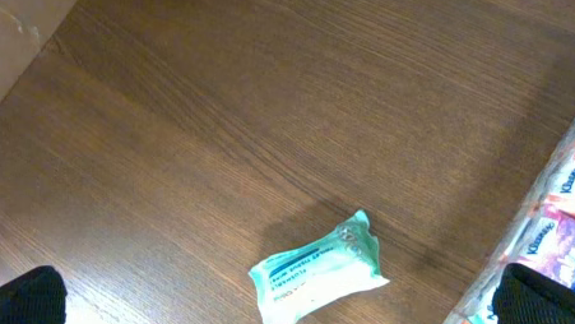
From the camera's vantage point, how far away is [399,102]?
410 millimetres

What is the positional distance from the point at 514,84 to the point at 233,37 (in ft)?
0.980

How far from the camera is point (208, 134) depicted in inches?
17.51

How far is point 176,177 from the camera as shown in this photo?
17.33 inches

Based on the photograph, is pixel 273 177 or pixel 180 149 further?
pixel 180 149

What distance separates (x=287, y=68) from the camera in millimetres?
445

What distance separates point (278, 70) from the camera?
446 mm

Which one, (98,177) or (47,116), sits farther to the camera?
(47,116)

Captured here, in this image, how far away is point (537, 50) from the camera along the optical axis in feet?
1.291

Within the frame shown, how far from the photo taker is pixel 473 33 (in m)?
0.411

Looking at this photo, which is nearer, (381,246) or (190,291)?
(381,246)

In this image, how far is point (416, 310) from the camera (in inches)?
14.27

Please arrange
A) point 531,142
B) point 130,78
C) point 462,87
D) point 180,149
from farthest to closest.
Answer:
point 130,78, point 180,149, point 462,87, point 531,142

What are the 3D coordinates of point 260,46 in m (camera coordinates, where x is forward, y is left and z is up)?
(0.458, 0.030, 0.129)

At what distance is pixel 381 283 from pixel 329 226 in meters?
0.074

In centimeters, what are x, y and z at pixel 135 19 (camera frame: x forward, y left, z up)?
(50.3, 18.6, 17.5)

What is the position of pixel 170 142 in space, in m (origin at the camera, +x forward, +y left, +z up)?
(0.452, 0.127, 0.022)

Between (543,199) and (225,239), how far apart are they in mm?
281

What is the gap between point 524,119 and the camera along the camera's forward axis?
381 mm

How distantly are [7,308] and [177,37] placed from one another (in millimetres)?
452

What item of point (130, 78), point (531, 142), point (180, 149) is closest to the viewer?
point (531, 142)

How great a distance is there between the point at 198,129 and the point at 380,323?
0.264 metres

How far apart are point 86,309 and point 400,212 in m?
0.325
